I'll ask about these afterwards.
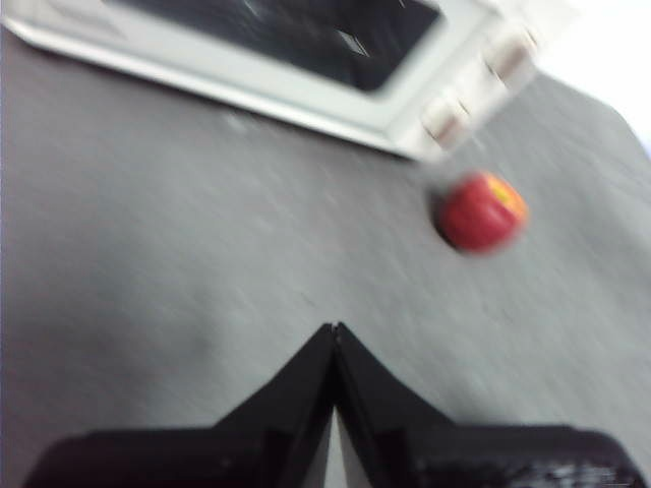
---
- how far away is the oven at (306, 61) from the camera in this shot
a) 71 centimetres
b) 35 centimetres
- b)
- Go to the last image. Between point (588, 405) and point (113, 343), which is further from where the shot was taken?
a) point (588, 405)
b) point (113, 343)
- a)
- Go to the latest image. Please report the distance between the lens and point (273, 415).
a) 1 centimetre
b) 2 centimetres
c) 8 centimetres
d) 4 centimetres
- c)
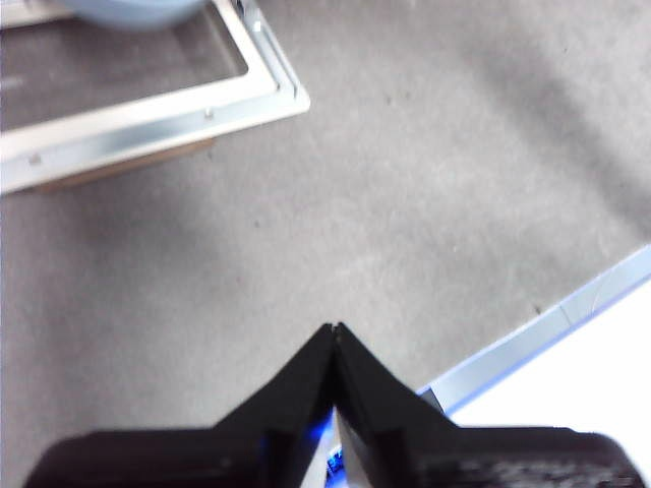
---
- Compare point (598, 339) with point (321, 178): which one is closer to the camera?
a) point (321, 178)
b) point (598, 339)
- a)
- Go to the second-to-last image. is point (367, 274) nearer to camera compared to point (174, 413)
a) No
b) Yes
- a)
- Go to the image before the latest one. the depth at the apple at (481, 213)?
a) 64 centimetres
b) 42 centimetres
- b)
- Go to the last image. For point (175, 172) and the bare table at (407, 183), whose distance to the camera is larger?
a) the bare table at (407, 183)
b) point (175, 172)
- a)
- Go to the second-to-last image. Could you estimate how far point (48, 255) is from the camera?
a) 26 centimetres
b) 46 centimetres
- a)
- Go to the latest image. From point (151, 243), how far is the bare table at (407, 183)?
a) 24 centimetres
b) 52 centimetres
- a)
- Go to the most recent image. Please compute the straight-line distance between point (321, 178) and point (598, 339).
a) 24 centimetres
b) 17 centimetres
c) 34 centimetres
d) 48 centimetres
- c)
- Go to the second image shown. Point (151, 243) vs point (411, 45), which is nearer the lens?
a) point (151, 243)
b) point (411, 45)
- a)
